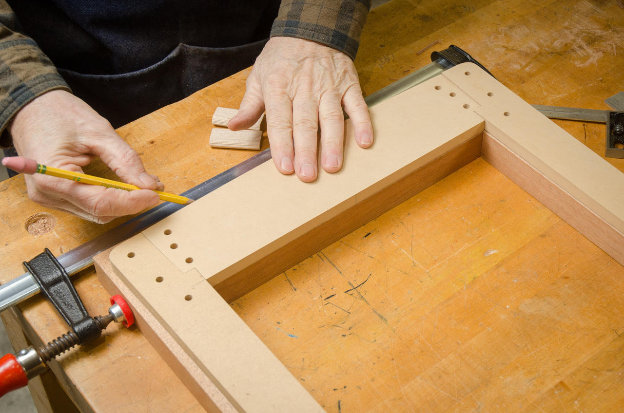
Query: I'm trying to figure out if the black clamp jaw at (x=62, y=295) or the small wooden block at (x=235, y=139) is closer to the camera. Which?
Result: Closer: the black clamp jaw
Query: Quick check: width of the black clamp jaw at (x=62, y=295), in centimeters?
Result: I'd put it at 2.4 centimeters.
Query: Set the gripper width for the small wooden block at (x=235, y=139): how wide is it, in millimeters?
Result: Looks like 19 millimeters.
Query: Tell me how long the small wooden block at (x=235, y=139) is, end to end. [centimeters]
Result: Around 5.6 centimeters long.
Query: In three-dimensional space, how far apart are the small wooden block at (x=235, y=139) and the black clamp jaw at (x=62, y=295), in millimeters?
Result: About 245 millimeters apart.
